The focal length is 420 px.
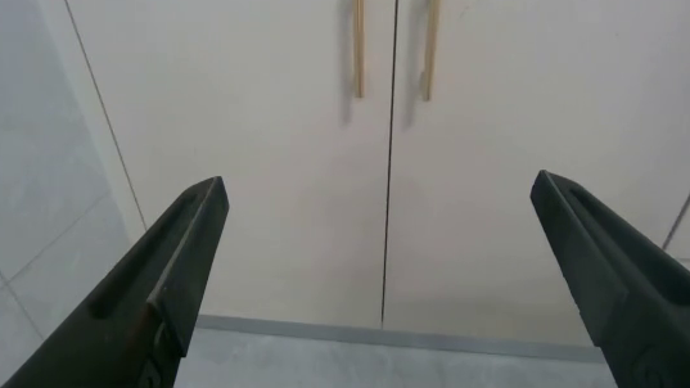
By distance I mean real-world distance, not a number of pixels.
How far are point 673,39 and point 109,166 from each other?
29.92 inches

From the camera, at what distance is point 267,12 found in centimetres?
49.1

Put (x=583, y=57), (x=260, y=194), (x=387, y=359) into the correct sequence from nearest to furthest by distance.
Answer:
(x=583, y=57)
(x=260, y=194)
(x=387, y=359)

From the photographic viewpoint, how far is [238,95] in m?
0.550

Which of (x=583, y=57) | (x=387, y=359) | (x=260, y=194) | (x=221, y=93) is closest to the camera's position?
(x=583, y=57)

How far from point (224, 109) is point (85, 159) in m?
0.229

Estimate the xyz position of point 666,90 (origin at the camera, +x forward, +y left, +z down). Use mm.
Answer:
(485, -385, -124)

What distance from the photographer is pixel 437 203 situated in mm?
604

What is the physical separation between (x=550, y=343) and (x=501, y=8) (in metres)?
0.643

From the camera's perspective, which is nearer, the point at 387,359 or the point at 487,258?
the point at 487,258

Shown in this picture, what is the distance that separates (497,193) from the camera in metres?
0.584

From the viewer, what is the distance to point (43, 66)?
528mm

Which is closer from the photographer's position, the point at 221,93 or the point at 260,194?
the point at 221,93

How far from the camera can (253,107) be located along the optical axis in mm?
556

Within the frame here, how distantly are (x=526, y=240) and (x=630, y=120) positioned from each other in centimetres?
21.6

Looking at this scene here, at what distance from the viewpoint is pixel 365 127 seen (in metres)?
0.555

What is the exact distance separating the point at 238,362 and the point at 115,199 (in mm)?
401

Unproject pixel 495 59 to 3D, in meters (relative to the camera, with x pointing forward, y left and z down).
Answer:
(0.490, -0.178, -0.158)

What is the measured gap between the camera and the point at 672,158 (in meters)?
0.529

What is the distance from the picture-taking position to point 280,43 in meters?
0.508

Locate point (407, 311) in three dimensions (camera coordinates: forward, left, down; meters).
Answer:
(0.733, -0.113, 0.212)

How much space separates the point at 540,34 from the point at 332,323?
22.67 inches

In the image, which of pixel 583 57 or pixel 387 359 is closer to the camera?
pixel 583 57
